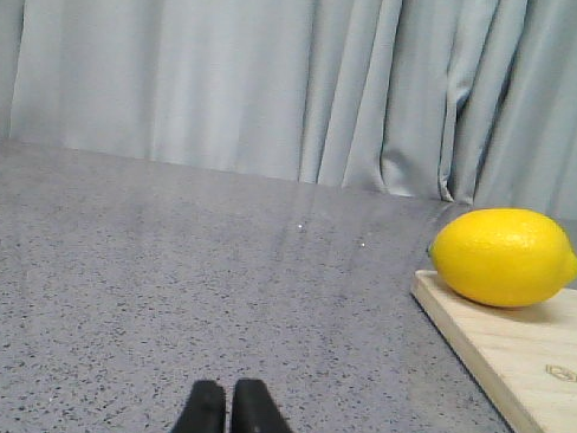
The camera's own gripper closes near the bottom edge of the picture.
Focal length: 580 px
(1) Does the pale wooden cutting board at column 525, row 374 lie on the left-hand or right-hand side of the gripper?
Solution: That's right.
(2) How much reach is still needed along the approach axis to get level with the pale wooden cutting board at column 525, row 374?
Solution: It's 6.8 in.
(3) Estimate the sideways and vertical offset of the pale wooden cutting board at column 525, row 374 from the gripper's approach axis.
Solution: It's 6.3 in to the right and 3.9 in down in the gripper's frame.
